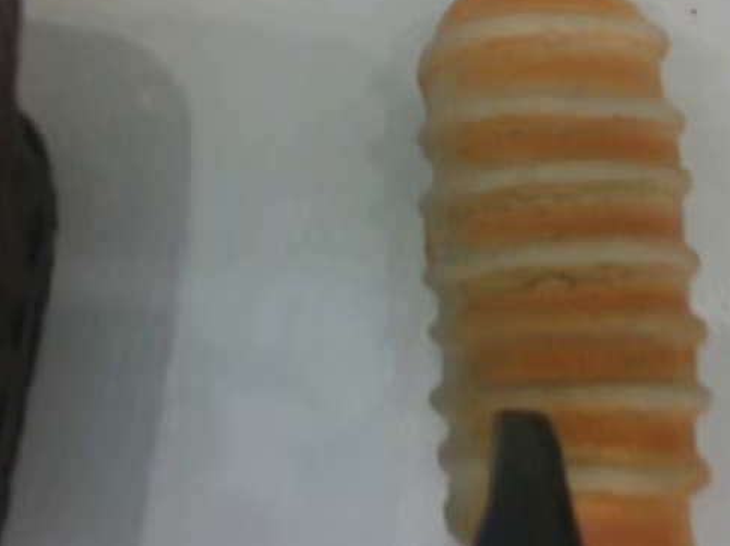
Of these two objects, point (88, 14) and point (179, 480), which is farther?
point (88, 14)

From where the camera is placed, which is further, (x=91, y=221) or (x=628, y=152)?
(x=91, y=221)

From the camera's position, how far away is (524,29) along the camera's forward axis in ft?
0.736

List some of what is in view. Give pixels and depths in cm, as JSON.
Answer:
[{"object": "bread", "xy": [557, 227], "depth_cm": 20.9}]

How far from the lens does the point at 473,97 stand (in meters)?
0.222

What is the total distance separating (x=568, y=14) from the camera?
8.94 inches

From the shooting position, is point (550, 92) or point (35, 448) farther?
point (35, 448)

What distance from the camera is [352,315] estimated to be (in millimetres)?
248

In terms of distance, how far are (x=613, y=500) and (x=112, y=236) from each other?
15.0 cm

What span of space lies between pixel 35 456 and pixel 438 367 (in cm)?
10.9

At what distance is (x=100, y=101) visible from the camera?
267mm

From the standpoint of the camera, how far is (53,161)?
264mm

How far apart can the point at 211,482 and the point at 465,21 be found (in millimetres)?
136

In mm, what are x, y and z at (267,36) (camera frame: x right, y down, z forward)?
(-29, -69, 267)

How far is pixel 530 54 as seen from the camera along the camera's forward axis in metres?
0.222

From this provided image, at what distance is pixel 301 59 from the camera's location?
0.870 feet

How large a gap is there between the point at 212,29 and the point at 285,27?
2.1cm

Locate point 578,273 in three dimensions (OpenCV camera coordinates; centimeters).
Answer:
(4.8, 0.0, 20.7)
